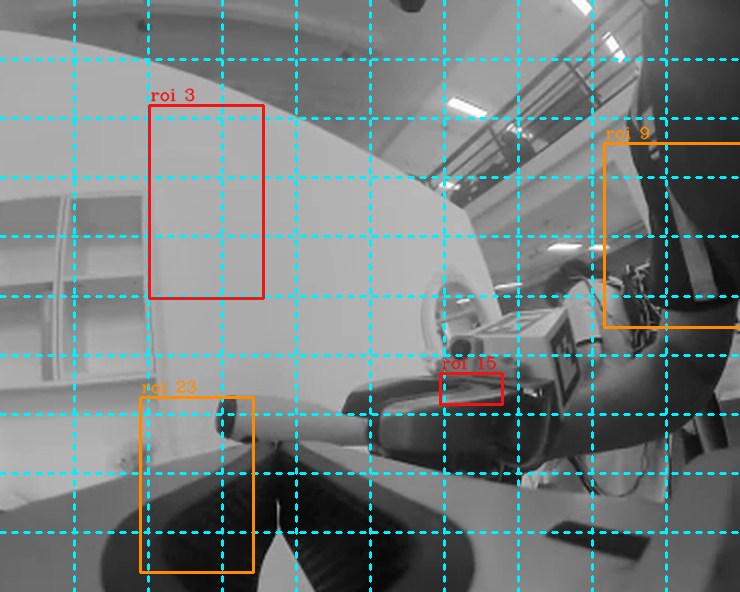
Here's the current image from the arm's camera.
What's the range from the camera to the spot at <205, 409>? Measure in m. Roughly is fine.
0.9 m
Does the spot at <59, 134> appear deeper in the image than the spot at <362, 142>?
no
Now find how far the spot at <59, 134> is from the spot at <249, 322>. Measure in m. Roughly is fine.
1.3 m
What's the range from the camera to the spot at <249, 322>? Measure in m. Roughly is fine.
1.1 m
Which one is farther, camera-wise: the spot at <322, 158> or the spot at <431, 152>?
the spot at <431, 152>
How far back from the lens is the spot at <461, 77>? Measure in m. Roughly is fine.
5.2 m
